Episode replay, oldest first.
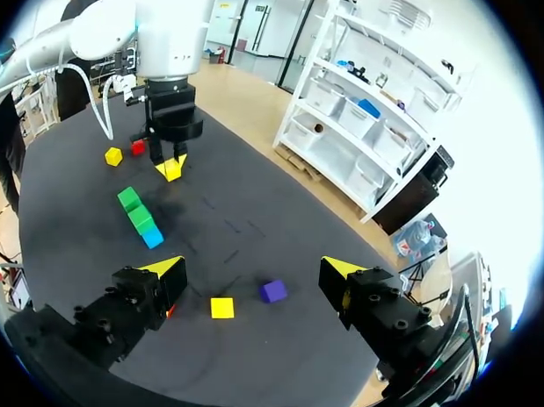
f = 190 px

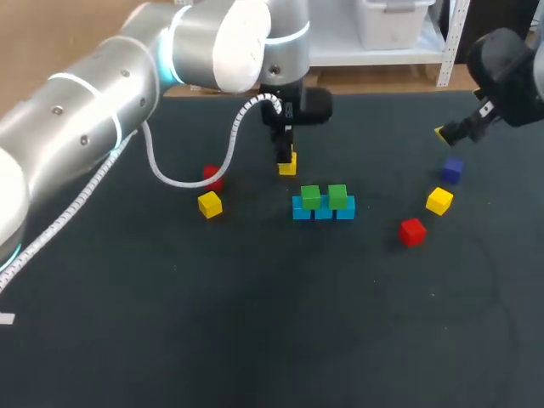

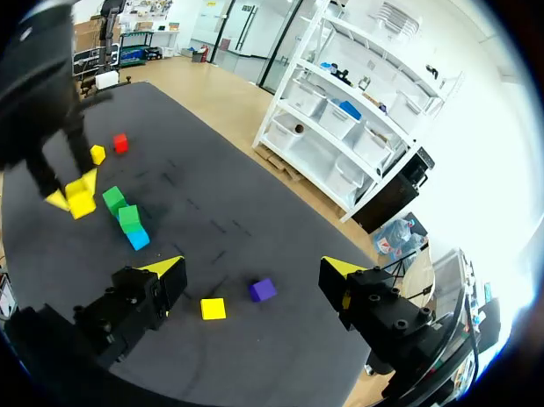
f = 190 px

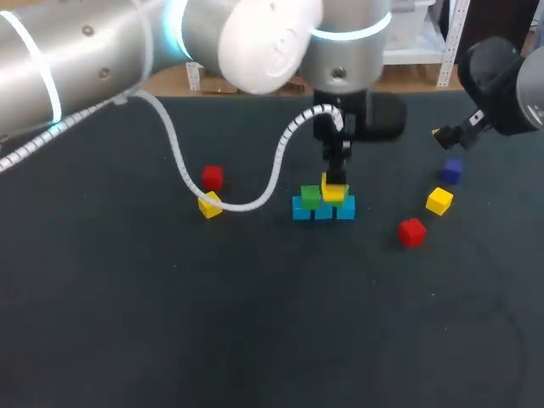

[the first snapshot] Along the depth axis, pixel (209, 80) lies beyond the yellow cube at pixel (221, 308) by two hundred eighteen centimetres.
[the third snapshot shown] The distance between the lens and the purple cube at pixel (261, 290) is twenty-six centimetres.
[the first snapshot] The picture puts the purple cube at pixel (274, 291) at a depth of twenty-six centimetres.
